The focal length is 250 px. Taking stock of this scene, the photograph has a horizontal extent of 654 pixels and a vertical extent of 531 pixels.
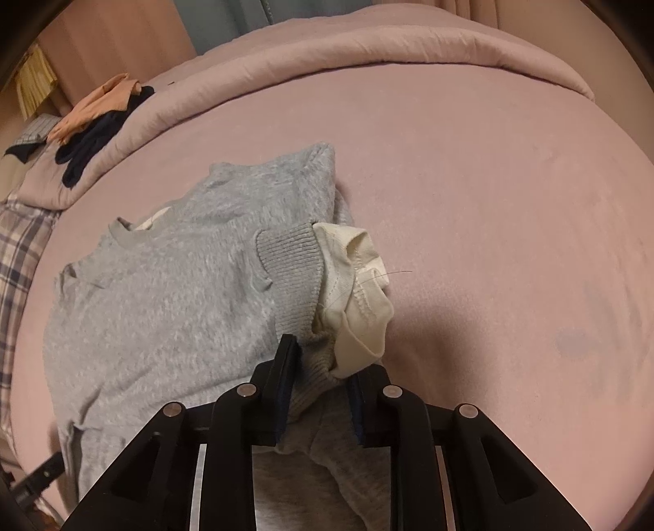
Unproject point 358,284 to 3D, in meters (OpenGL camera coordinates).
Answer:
(0.013, -0.001, -0.101)

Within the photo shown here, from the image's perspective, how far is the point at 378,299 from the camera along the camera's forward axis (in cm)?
9.9

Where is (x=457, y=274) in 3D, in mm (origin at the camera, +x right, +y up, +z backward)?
(70, 4, -124)

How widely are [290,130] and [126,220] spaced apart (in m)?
0.232

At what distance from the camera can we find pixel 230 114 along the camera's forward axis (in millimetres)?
306

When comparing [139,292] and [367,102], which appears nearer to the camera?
[139,292]

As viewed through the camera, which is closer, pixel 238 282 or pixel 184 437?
pixel 184 437

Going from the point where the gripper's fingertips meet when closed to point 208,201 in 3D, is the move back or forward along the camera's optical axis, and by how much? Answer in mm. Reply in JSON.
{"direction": "forward", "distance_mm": 48}

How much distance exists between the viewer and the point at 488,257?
12.5 centimetres

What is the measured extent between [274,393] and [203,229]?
13.9 centimetres

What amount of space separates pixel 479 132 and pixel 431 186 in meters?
0.110

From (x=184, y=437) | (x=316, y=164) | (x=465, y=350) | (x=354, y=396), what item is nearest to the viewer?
(x=184, y=437)

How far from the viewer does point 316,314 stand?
10.5 cm

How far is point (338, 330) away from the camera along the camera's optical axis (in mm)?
99

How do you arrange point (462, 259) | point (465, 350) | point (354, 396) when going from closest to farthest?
point (354, 396), point (465, 350), point (462, 259)

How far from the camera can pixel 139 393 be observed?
11.3 cm

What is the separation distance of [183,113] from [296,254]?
466 millimetres

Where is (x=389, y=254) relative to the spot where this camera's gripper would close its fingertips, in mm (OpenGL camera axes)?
(34, 52, -10)

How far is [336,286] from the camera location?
103 mm

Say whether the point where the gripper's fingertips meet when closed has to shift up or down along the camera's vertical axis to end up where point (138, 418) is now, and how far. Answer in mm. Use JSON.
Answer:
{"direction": "down", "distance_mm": 48}

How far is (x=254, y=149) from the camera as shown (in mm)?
231

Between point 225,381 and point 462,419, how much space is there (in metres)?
0.105

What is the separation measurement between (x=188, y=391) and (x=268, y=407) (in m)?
0.068

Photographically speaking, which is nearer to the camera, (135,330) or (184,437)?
(184,437)

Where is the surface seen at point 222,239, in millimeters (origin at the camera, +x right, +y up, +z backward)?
(-69, 28, -155)

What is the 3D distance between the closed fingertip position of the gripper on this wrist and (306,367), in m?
0.030

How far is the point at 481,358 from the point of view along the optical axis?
10.1 cm
